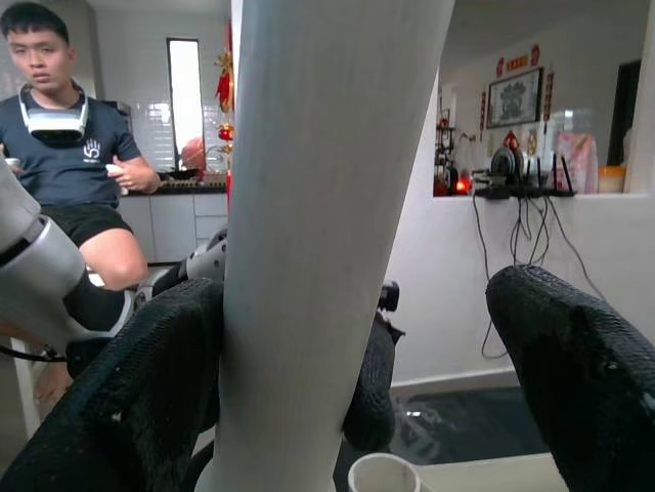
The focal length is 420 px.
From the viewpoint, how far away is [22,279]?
10.92 inches

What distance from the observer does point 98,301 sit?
0.318 m

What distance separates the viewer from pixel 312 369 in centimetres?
8.4

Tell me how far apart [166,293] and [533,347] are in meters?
0.070

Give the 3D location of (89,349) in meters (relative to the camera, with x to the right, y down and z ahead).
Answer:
(-0.176, 0.081, 0.310)

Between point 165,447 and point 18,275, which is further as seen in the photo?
point 18,275

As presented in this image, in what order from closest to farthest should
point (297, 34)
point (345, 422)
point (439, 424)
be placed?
point (297, 34) < point (345, 422) < point (439, 424)

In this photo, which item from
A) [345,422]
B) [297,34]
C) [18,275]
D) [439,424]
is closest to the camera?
[297,34]

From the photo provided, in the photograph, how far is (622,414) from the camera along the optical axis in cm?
5.9

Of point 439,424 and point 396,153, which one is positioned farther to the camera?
point 439,424

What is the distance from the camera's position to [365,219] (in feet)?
0.240

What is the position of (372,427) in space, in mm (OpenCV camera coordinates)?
(11, 44, 99)

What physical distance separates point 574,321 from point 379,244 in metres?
0.035

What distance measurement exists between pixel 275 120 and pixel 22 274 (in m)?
0.289

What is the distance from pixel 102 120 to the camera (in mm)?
1129

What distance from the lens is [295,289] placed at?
0.074 m

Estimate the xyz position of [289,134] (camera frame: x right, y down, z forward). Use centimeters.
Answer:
(-0.6, -1.6, 6.5)

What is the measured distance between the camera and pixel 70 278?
30.3cm

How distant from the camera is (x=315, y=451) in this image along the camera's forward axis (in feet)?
0.315

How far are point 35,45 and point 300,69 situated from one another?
1271 mm

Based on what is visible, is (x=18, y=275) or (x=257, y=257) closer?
(x=257, y=257)

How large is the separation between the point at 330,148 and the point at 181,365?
0.044 meters

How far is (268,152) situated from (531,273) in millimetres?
61
